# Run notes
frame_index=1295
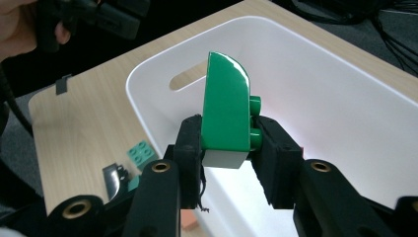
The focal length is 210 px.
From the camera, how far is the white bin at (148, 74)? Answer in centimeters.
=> Roughly 23.1cm from the viewpoint.
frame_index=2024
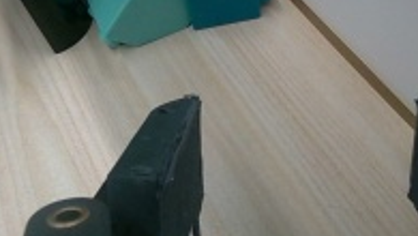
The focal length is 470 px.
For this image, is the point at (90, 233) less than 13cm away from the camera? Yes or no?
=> yes
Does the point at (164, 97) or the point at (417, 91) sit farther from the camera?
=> It's the point at (164, 97).
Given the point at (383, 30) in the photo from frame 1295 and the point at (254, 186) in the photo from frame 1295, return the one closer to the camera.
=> The point at (254, 186) in the photo from frame 1295, it seems.
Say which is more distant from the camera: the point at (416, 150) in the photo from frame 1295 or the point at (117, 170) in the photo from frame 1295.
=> That would be the point at (117, 170) in the photo from frame 1295.
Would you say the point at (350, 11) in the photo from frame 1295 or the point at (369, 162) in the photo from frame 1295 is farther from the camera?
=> The farther one is the point at (350, 11) in the photo from frame 1295.
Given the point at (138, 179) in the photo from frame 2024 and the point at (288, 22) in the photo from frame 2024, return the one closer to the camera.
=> That would be the point at (138, 179) in the photo from frame 2024.
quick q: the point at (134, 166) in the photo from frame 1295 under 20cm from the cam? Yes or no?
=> no
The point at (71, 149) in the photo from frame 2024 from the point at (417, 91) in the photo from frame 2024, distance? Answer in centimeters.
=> Looks like 12.1cm.
